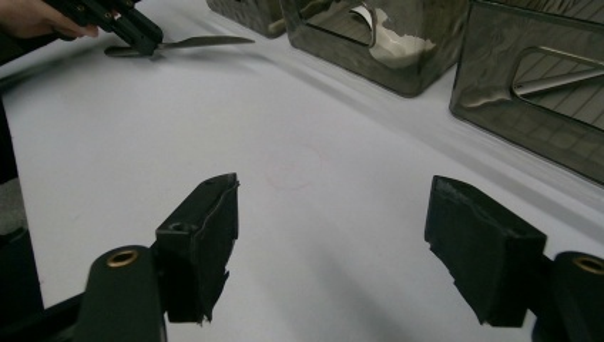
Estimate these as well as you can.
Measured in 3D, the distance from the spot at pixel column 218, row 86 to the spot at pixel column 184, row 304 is 253 millimetres.
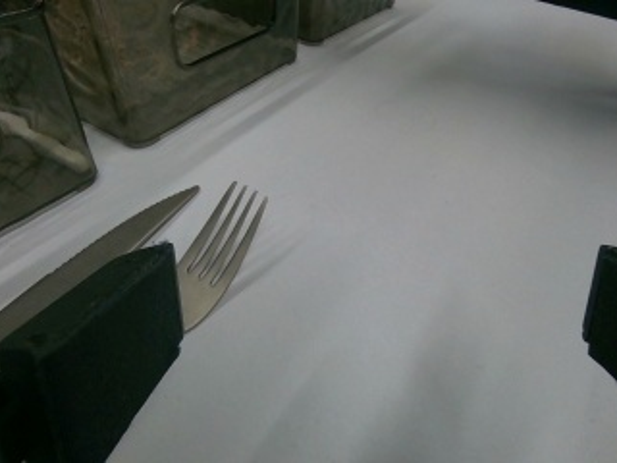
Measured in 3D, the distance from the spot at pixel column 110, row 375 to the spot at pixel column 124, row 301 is 12 millimetres.
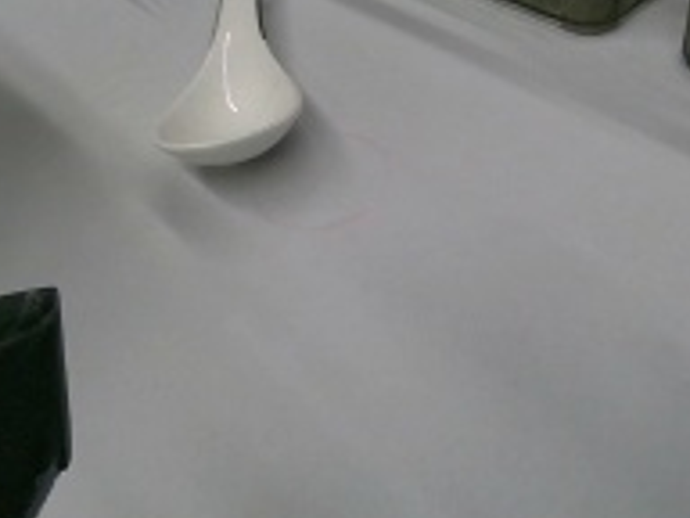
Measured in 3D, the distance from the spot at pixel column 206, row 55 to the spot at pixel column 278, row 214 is 69 millimetres.
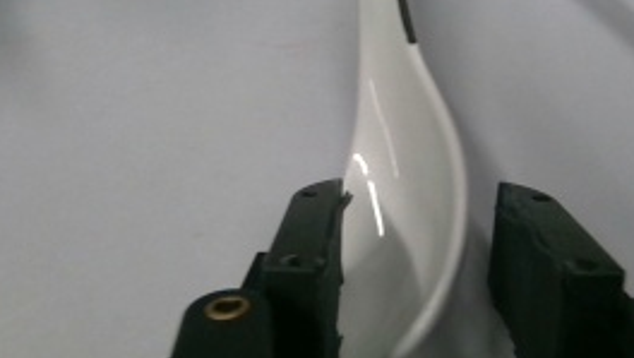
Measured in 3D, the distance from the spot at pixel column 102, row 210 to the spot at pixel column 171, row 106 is 33 millimetres.
